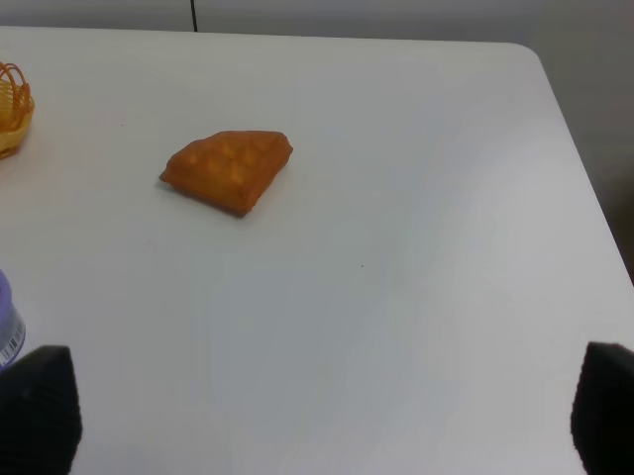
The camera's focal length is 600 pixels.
- How far into the scene is the table near (427,257), counting from the camera?
A. 0.31 m
B. 0.49 m
- B
- When you look at this picture and think about how far things are from the camera, which would you say is nearer, point (214,400) or point (435,291)?
A. point (214,400)
B. point (435,291)
- A
- the depth at the bakery near (229,171)?
A. 0.49 m
B. 0.25 m
- A
